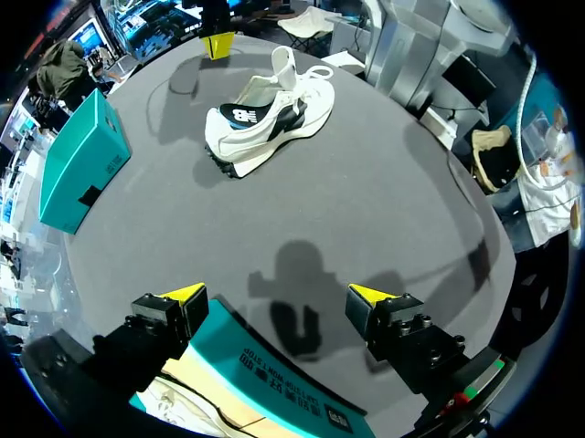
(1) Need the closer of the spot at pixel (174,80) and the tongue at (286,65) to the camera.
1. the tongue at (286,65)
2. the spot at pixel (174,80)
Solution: 1
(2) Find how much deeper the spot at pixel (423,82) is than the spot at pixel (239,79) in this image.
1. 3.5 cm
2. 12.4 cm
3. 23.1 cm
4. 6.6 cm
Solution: 4
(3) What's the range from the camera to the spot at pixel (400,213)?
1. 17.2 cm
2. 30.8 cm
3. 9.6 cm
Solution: 2
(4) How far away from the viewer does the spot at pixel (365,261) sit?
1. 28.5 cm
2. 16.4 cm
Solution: 1
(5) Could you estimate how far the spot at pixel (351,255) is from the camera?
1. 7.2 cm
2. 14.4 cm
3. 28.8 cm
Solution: 3
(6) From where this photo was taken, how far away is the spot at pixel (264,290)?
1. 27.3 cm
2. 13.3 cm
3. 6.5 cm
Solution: 1
